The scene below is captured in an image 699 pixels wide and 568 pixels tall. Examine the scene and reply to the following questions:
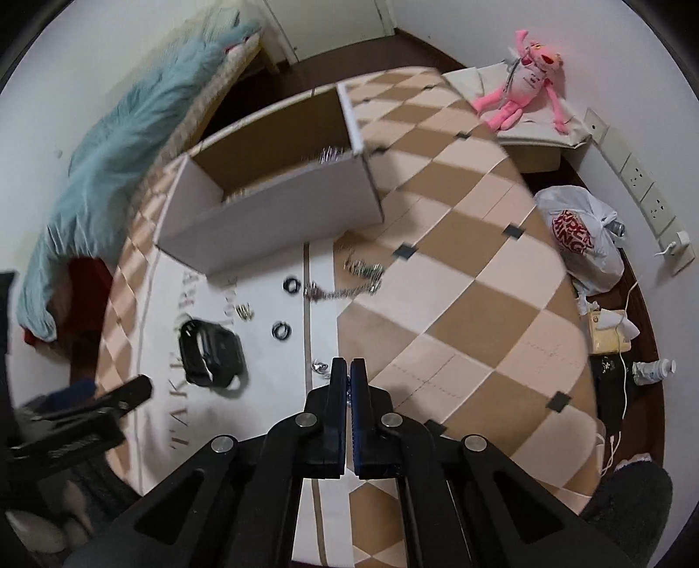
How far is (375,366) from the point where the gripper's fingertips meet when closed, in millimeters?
41

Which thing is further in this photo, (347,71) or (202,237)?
(347,71)

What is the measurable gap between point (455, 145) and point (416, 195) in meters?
0.077

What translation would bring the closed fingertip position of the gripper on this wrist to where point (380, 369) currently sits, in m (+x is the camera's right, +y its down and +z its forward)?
(0.020, 0.009, 0.034)

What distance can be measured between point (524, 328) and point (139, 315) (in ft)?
1.296

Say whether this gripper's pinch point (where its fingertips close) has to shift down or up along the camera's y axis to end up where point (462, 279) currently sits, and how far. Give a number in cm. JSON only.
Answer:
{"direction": "up", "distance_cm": 4.8}

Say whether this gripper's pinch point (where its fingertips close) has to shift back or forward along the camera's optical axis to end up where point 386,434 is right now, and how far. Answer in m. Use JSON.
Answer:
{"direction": "back", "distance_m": 0.054}

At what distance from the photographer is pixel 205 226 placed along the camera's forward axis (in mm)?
174

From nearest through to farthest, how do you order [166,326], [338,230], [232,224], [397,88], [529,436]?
[529,436], [232,224], [338,230], [166,326], [397,88]

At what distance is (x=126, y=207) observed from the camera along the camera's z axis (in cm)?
41.2

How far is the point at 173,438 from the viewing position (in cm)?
19.0

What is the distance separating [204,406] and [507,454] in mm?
228

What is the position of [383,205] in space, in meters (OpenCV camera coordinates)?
(0.029, -0.075, 0.208)

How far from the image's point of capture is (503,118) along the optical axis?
49.8cm

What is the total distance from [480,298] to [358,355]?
88 millimetres

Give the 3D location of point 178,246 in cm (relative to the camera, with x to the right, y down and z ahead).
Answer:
(-13.9, -4.2, 18.9)

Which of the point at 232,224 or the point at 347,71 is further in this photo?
the point at 347,71

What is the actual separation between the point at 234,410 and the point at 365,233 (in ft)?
0.563

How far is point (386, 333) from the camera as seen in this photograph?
6.73 inches

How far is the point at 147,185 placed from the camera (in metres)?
0.473

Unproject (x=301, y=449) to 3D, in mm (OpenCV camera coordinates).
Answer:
(-14, 46, 71)

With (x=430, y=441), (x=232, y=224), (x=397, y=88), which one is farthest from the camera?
(x=397, y=88)

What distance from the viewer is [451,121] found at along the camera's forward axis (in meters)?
0.224

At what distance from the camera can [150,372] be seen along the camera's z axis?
22.7 cm

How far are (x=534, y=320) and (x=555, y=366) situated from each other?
0.034 metres

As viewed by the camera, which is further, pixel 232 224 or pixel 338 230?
pixel 338 230

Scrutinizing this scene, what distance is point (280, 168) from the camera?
0.874 ft
